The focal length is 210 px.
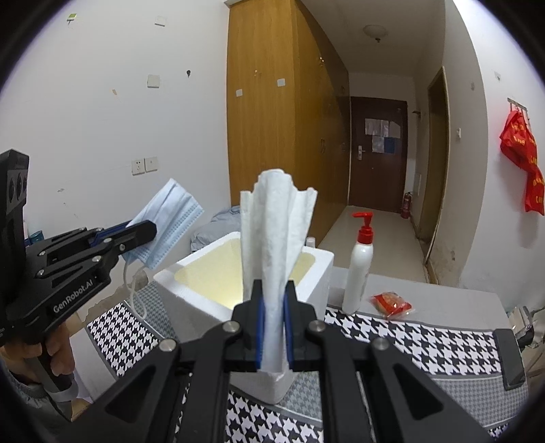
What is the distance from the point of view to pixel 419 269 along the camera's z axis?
5.597ft

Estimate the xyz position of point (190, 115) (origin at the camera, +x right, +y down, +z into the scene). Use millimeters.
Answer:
(-555, -785, 1168)

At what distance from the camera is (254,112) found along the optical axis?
135.2cm

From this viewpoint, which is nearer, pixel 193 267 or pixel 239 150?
pixel 193 267

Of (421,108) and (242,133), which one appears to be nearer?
(242,133)

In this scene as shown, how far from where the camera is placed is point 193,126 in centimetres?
122.2

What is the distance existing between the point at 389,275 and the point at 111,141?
2.29m

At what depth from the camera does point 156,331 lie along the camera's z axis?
325 millimetres

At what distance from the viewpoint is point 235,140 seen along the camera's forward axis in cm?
151.4

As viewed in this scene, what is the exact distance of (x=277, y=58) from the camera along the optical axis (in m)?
1.10

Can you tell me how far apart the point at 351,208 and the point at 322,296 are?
3636mm

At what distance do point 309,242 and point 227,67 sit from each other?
1687 millimetres

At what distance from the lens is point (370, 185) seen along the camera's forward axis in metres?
3.40

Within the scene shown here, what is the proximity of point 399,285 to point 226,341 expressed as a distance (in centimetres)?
49.3

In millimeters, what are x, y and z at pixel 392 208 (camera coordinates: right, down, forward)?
(2176, -429, 3322)

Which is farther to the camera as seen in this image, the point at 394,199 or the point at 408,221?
the point at 394,199

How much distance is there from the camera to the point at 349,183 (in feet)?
11.74
